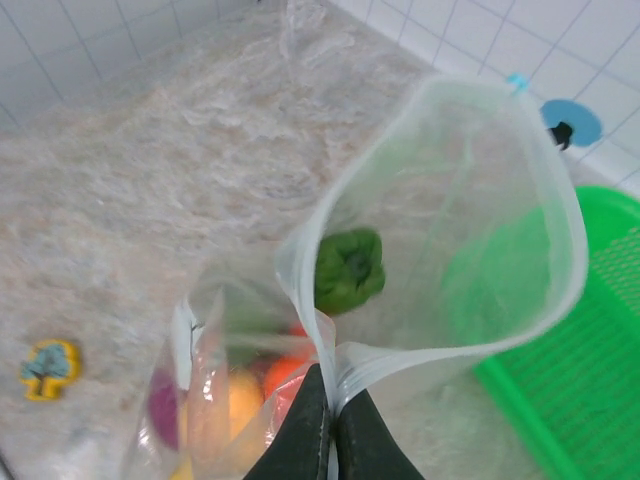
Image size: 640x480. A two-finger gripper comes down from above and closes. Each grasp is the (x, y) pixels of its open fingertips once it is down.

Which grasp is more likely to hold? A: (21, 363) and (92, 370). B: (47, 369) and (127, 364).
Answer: A

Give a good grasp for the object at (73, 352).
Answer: [[30, 411], [77, 334]]

